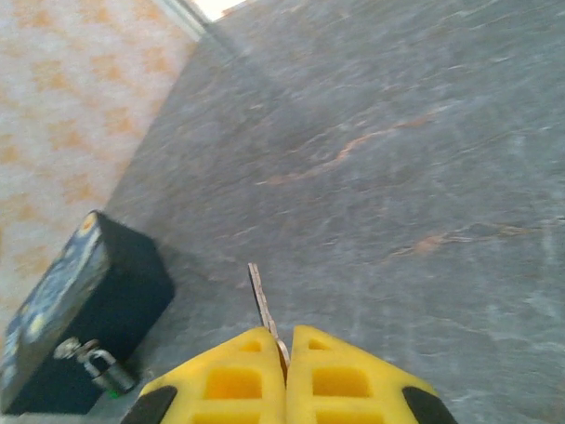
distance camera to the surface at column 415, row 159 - 25 centimeters.
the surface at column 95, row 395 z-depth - 37 centimeters.
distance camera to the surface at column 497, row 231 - 20 centimeters.
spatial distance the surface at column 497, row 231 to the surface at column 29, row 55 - 69 centimeters.
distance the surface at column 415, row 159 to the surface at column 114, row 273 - 27 centimeters.
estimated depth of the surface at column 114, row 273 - 32 centimeters.
